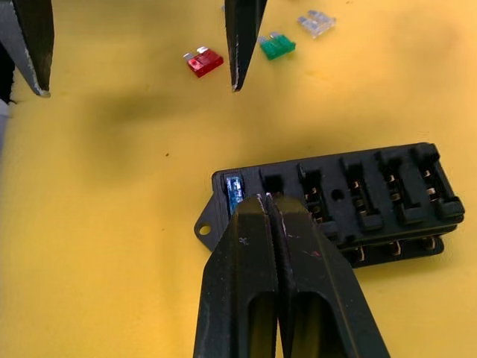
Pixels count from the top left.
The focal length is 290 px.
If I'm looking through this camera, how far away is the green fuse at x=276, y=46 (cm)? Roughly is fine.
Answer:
17cm.
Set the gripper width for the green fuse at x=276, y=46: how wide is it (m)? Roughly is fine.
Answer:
Looks like 0.02m.
